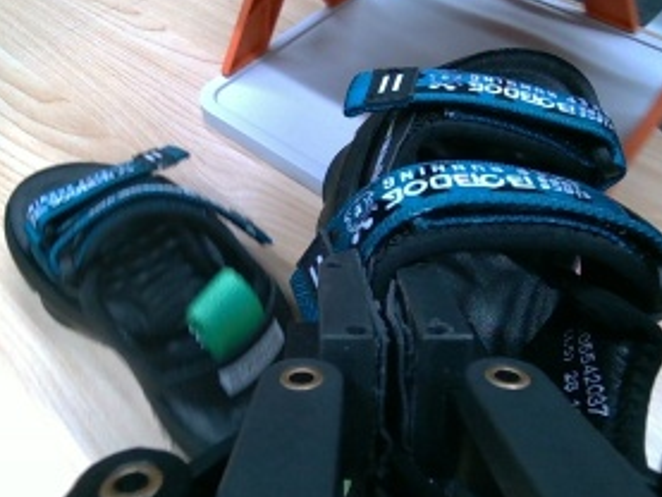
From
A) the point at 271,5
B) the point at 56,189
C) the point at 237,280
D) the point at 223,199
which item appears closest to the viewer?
the point at 237,280

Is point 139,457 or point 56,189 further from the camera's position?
point 56,189

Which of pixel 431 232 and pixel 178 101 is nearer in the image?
pixel 431 232

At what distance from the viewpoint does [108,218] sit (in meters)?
0.207

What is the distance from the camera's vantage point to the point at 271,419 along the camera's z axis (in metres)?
0.062

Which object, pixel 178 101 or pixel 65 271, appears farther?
pixel 178 101

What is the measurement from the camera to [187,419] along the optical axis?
18.4 cm

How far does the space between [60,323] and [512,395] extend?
0.778 feet

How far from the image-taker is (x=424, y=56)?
1.194 feet

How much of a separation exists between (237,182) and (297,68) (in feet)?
0.336

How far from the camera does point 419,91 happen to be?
15.6 cm

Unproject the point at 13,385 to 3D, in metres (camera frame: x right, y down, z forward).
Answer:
(-0.145, 0.063, 0.233)

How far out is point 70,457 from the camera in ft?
0.708

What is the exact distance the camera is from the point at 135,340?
19.8 cm

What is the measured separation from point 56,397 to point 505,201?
0.700ft

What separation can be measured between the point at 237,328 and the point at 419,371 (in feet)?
0.413

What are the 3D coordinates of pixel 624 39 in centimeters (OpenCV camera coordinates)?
(21.3, -15.1, 37.6)

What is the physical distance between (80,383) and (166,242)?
0.272 ft

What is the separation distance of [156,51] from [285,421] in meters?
0.379

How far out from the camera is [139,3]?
1.368ft

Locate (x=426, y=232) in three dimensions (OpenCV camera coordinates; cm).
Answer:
(2.0, -0.3, 11.1)

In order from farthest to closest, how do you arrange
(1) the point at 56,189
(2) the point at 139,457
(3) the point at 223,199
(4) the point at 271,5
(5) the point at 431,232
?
1. (4) the point at 271,5
2. (3) the point at 223,199
3. (1) the point at 56,189
4. (5) the point at 431,232
5. (2) the point at 139,457

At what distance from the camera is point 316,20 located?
1.263 feet
